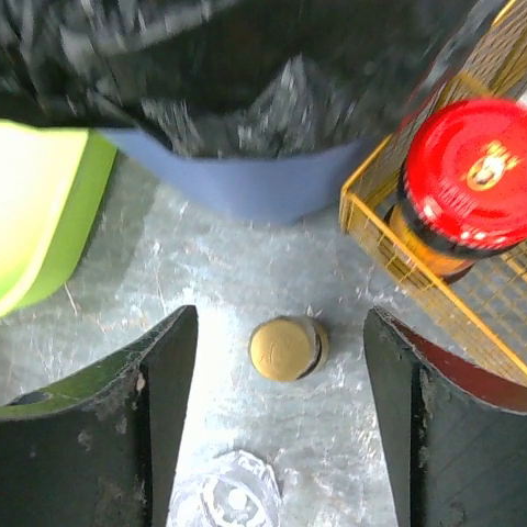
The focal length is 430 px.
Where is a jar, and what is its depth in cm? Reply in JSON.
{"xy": [483, 181], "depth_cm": 17.5}
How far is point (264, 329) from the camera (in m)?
0.200
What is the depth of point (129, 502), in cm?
8.1
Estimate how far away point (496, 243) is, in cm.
17.4
